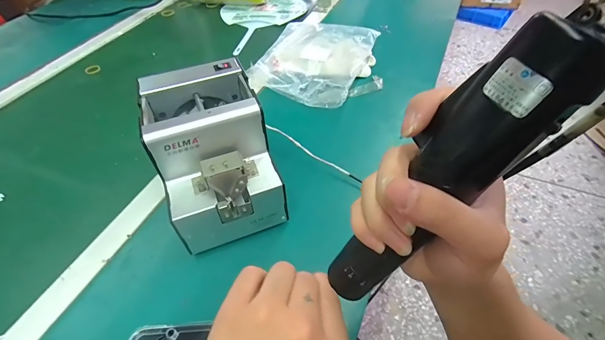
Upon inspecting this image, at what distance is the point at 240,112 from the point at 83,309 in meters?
0.274

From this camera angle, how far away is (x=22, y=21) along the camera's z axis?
0.872m

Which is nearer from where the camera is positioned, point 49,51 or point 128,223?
point 128,223

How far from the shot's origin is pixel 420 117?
0.529 ft

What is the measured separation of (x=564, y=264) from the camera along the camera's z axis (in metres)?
1.173

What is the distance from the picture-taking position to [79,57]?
715mm

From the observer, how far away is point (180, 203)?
0.341m

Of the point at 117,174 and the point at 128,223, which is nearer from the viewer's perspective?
the point at 128,223

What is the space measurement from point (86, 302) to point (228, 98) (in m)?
0.285

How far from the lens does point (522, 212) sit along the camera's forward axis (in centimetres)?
131.7

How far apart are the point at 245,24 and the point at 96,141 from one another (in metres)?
0.478

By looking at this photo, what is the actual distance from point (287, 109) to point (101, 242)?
1.266 feet

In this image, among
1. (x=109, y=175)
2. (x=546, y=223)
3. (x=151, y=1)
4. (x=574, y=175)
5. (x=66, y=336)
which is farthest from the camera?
(x=574, y=175)

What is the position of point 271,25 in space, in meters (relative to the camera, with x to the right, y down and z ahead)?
(-0.078, -0.362, 0.801)

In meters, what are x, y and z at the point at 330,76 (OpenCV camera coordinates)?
(0.052, -0.175, 0.601)

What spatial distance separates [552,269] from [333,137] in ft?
3.539

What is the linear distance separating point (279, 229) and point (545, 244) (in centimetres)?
127.4

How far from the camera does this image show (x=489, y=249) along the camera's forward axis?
0.151m

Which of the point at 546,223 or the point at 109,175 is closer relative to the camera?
the point at 109,175

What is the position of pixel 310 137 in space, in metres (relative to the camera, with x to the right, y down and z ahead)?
(0.016, -0.067, 0.658)

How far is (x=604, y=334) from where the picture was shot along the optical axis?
1.022 meters

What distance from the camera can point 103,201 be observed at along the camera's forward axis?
49.4 cm

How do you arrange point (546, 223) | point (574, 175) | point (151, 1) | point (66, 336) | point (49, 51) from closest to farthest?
point (66, 336) → point (49, 51) → point (151, 1) → point (546, 223) → point (574, 175)
